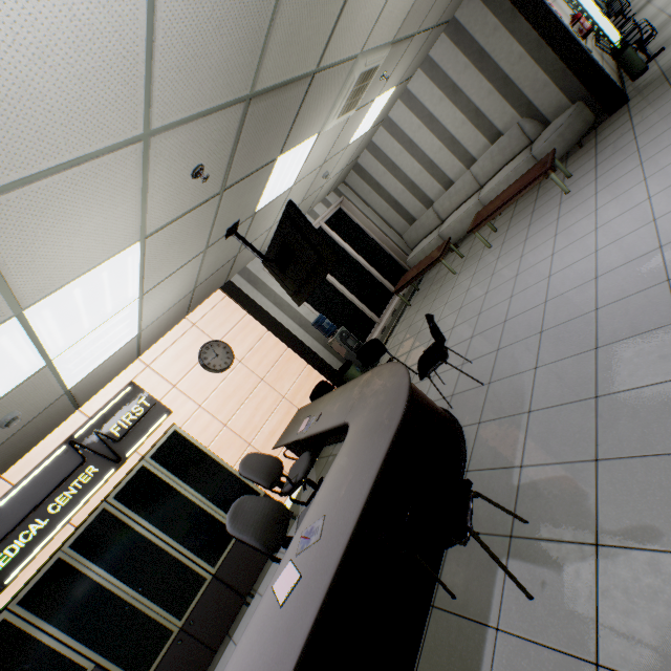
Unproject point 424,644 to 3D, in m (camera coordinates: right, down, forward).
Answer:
(0.55, 1.93, 2.10)

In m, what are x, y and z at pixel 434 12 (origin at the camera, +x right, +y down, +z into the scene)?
(1.47, -4.79, 4.97)

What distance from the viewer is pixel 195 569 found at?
4.05m

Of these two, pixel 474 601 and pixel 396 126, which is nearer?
pixel 474 601

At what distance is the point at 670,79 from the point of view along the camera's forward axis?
5.05 metres

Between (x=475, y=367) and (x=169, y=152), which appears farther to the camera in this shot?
(x=475, y=367)

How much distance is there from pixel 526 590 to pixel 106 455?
4.88 meters

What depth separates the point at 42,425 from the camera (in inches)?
152

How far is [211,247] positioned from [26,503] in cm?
372

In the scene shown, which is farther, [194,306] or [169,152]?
[194,306]

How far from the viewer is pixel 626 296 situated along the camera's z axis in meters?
2.76

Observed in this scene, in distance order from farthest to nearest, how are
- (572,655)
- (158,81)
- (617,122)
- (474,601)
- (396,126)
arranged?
1. (396,126)
2. (617,122)
3. (474,601)
4. (158,81)
5. (572,655)

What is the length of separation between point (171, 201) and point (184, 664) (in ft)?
15.8

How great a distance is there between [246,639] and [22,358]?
2611mm

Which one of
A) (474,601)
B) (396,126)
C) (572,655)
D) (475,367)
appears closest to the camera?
(572,655)

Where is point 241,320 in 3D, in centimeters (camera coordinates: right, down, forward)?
(-174, -28, 623)

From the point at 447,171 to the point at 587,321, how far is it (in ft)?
20.5

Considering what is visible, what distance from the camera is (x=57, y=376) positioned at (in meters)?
3.32

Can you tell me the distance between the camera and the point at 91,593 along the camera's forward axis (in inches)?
140

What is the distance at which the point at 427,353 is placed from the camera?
3.89 meters

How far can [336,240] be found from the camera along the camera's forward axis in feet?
28.0

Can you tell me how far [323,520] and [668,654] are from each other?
184 centimetres

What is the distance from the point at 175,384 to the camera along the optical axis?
5.27 meters
